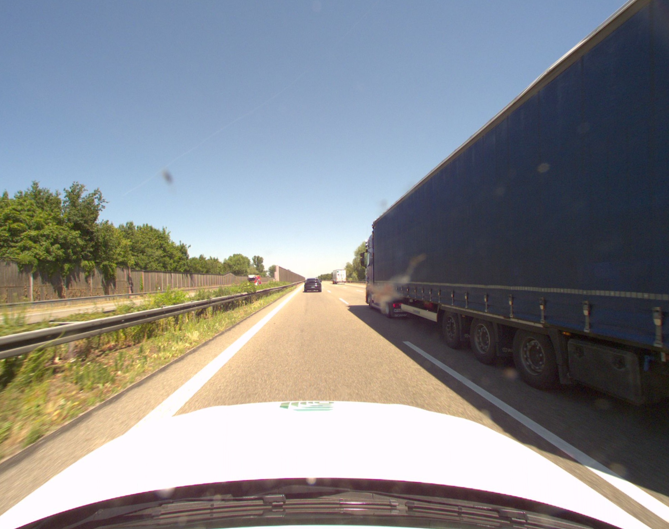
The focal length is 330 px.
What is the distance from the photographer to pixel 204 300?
38.5 ft

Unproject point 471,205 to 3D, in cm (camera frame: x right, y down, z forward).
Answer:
(247, -106, 646)

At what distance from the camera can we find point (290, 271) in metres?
77.6

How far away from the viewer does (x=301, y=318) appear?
12870mm

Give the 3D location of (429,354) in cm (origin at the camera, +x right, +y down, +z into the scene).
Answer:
(181, 174, 667)

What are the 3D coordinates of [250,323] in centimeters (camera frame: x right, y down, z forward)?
(-294, 202, 1122)

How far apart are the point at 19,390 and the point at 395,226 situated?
1024 cm

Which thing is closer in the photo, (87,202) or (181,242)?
(87,202)

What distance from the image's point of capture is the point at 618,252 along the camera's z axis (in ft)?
11.5

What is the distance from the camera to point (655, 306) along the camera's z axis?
314 centimetres

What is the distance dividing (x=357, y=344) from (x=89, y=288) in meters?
38.2

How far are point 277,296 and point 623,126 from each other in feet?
85.6

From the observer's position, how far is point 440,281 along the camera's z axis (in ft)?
25.9

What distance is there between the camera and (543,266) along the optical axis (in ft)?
14.8

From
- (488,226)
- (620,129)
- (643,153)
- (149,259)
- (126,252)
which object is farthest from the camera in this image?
(149,259)

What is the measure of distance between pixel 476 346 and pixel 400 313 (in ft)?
15.9

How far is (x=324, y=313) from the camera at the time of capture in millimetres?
14876

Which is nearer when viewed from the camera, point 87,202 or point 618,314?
point 618,314

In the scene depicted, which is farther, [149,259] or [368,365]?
[149,259]

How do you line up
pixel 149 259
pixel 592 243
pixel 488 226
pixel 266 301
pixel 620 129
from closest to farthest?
pixel 620 129, pixel 592 243, pixel 488 226, pixel 266 301, pixel 149 259

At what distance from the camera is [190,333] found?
27.9 feet

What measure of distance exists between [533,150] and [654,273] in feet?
7.24

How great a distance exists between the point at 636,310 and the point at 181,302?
10.7 meters
